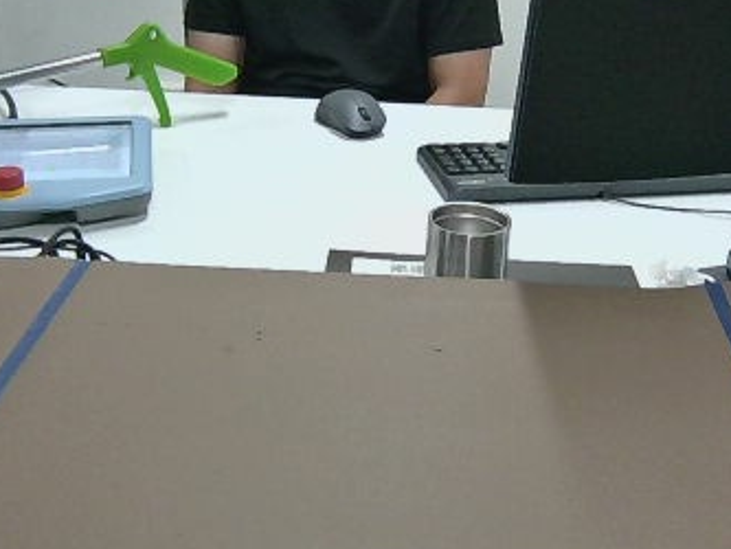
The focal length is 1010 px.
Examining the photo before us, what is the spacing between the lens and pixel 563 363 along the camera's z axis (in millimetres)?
558

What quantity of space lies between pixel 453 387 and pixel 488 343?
5.0 cm

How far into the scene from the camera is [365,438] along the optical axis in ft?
1.619

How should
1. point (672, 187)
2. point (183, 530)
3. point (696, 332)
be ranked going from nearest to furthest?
point (183, 530), point (696, 332), point (672, 187)

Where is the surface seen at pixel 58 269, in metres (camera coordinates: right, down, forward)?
(-0.190, -0.004, 0.638)

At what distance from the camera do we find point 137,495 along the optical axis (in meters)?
0.451

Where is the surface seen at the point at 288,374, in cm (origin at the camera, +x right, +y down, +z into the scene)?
(-4.0, 5.2, 54.1)

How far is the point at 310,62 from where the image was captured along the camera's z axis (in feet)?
4.845

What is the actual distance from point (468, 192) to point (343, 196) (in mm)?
126

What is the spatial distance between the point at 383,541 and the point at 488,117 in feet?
2.968

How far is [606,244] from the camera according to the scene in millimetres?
941

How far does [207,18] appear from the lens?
5.007ft

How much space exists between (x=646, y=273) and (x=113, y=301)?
0.488 meters

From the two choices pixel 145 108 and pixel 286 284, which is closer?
pixel 286 284

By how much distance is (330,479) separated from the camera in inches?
18.27

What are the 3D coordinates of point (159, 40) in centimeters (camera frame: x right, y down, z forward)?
(-23.5, -26.6, 115.3)

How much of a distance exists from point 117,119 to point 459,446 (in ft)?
2.392

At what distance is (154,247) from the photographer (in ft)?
2.955

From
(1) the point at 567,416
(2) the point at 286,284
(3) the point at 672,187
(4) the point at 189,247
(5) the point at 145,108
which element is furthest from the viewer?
(5) the point at 145,108

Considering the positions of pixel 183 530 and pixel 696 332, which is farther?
pixel 696 332

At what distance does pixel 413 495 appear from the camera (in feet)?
1.497

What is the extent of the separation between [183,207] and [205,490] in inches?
21.95

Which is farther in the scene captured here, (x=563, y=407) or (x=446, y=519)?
(x=563, y=407)
